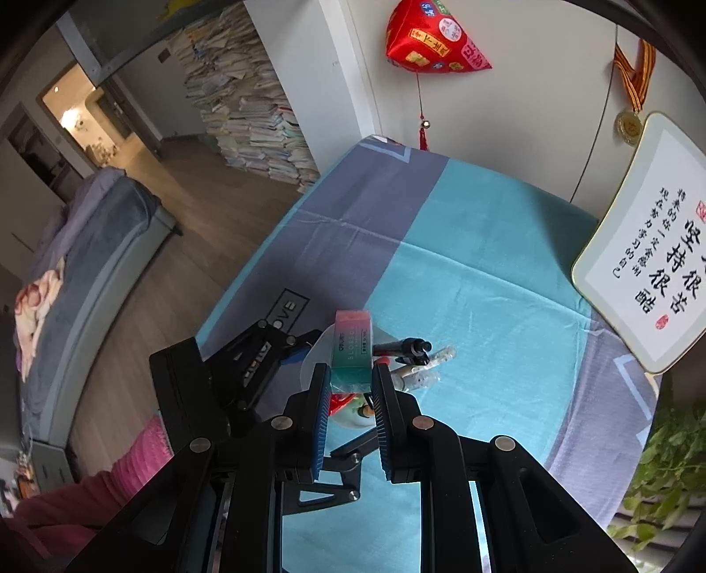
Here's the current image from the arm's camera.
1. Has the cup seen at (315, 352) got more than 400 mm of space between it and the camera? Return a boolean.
False
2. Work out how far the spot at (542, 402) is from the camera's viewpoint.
About 205 mm.
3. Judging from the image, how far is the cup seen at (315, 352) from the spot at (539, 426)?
About 225 mm.
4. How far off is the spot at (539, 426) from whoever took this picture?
About 196 mm.
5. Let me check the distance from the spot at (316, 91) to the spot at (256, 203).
About 785 mm.
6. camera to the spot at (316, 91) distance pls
About 535 mm.
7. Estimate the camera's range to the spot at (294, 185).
About 1204 mm.
